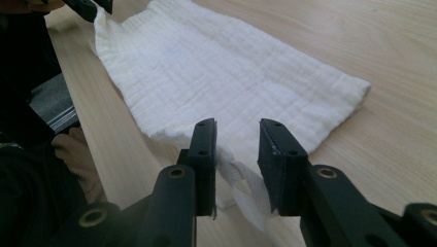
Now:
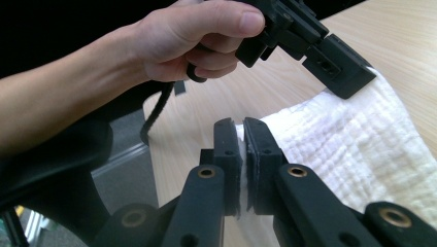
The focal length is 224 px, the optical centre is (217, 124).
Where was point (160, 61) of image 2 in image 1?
out of view
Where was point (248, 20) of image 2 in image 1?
out of view
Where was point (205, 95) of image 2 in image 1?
out of view
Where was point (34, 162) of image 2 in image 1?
out of view
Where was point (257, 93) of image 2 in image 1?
out of view
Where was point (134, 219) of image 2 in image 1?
on the gripper
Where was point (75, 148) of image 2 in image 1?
out of view
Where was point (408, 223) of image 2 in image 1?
on the gripper
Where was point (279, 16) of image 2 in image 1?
out of view
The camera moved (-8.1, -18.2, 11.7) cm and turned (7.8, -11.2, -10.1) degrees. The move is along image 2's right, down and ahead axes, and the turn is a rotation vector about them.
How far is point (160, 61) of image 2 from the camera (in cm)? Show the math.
Same point in image 1: out of view, so can't triangulate
Estimated depth ≈ 20.6 cm
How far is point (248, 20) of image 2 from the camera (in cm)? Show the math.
Same point in image 1: out of view, so can't triangulate
Estimated depth ≈ 13.8 cm
